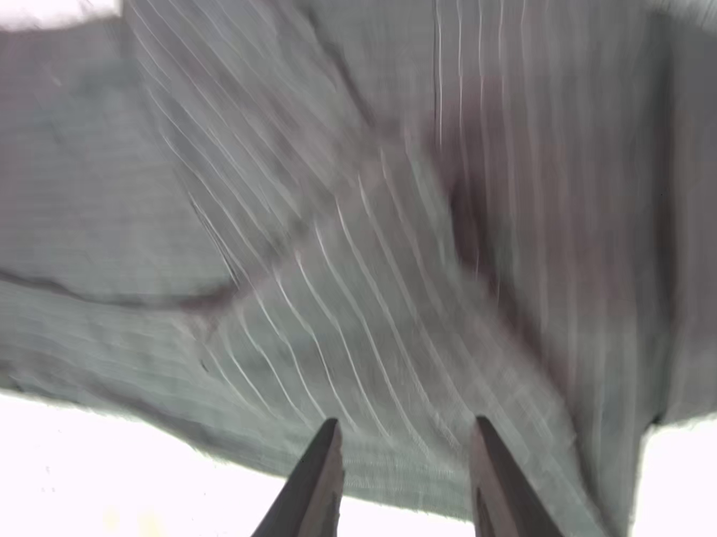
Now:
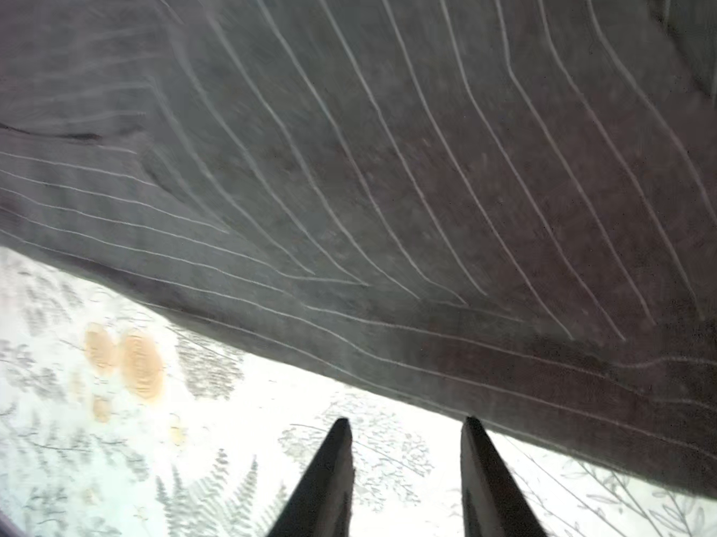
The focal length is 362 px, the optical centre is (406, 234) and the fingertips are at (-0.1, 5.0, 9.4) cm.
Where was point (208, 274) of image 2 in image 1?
[225, 418]
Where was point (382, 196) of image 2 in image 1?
[340, 385]
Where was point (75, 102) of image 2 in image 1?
[128, 279]
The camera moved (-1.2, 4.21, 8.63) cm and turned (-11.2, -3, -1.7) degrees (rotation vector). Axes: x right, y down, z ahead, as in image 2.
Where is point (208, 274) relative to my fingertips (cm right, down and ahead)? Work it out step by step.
In image 1: (225, 418)
Lens distortion: small, but non-square pixels can throw off triangulation
Depth by eye ≈ 17.5 cm
Right of the camera = (x - centre x) · depth / focal length = (208 - 406) · 17.5 / 362 = -9.6 cm
Down from the camera = (y - centre y) · depth / focal length = (274 - 234) · 17.5 / 362 = 1.9 cm
From the fingertips = (right, down, depth) - fingertips = (-9.6, 1.9, 17.5) - (-0.1, 5.0, 9.4) = (-9.5, -3.1, 8.1) cm
If I closed now, would that point be between the fingertips? no
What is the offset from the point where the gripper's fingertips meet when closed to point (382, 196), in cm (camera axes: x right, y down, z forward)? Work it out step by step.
In image 1: (340, 385)
Lens distortion: small, but non-square pixels can throw off triangulation
Depth by eye ≈ 10.1 cm
Right of the camera = (x - centre x) · depth / focal length = (382 - 406) · 10.1 / 362 = -0.7 cm
Down from the camera = (y - centre y) · depth / focal length = (196 - 234) · 10.1 / 362 = -1.1 cm
From the fingertips = (right, down, depth) - fingertips = (-0.7, -1.1, 10.1) - (-0.1, 5.0, 9.4) = (-0.6, -6.1, 0.7) cm
If I closed now, would that point be between the fingertips? no
